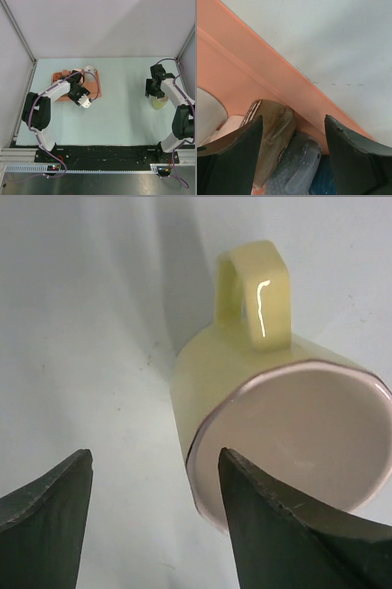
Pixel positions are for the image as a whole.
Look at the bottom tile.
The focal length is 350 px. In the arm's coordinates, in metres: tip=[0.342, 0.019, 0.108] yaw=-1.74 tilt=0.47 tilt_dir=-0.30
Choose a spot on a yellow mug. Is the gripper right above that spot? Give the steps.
Yellow mug: at (289, 432)
Spot straight below the gripper: (146, 383)
Error right in the image ≈ 0.074 m
Error up in the image ≈ -0.009 m
Image right, in the arm's axes = (cos(yaw), sin(yaw)) = (cos(-1.74), sin(-1.74)) = (-0.168, -0.986)
Image up, in the arm's axes = (-sin(yaw), cos(yaw)) = (0.986, -0.168)
Move = error right × image right + error up × image up = 0.074 × (-0.168, -0.986) + (-0.009) × (0.986, -0.168) = (-0.021, -0.071) m
Target = tip + move = (0.342, 0.019) + (-0.021, -0.071) = (0.321, -0.052) m
Length of the move = √((-0.021)² + (-0.071)²) = 0.074 m
Lined up (within 0.02 m)? 0.074 ≥ 0.02, so no
